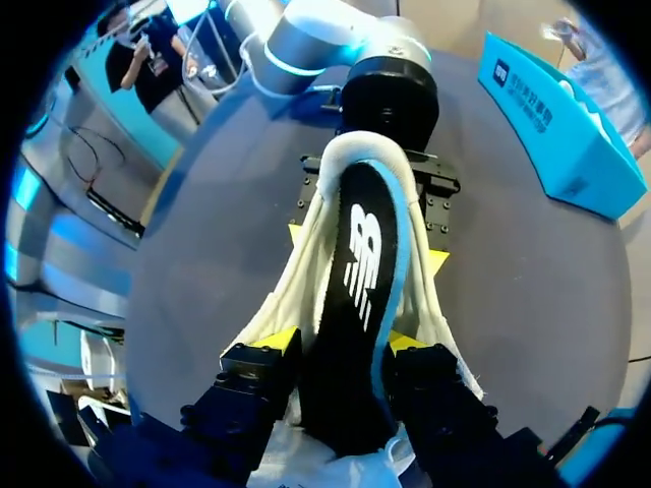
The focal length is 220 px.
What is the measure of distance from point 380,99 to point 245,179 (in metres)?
0.21

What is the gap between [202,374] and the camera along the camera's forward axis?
172mm

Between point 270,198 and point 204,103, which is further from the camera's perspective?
point 204,103

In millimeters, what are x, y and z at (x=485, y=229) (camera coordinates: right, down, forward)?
(153, -22, 187)

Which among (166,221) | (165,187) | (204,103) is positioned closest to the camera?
(166,221)

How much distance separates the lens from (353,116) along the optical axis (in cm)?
12.8

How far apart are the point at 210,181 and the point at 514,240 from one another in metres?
0.41

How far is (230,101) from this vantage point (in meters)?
0.37

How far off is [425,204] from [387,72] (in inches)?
4.00

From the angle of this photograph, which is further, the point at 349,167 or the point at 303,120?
the point at 303,120

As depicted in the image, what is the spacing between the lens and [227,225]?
232 millimetres

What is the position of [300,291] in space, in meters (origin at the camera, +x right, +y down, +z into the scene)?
(-0.021, 0.022, 0.114)

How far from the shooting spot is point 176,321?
0.648 ft

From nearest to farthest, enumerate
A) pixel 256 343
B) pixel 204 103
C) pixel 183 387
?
pixel 256 343 → pixel 183 387 → pixel 204 103

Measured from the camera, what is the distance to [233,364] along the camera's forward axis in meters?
0.07

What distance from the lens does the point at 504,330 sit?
0.15 meters

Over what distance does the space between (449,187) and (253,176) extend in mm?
230

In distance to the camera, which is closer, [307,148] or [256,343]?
[256,343]

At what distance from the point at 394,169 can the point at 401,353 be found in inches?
3.19

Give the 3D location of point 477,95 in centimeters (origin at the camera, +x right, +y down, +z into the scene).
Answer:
(27.6, -31.2, 27.7)

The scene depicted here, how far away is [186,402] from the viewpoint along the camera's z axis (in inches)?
6.26

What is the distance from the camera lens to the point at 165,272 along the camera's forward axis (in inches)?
8.84

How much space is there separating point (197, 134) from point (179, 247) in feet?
0.92
